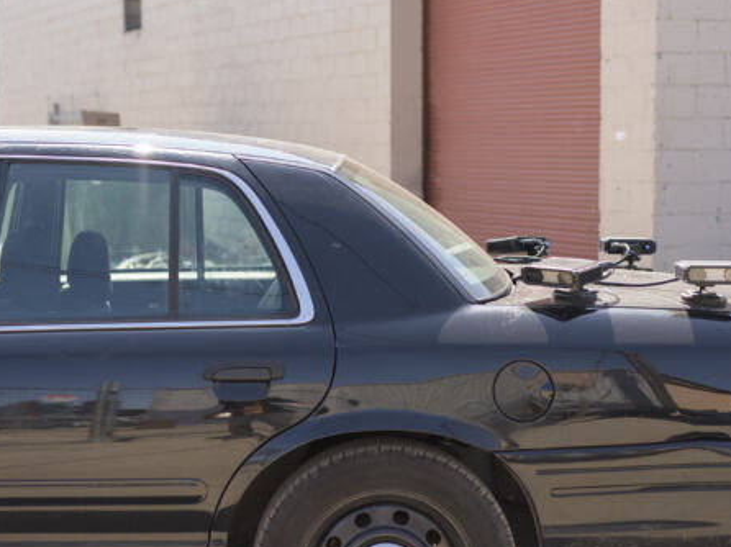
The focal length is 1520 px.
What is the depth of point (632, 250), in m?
5.453
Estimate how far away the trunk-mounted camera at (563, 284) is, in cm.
436.7
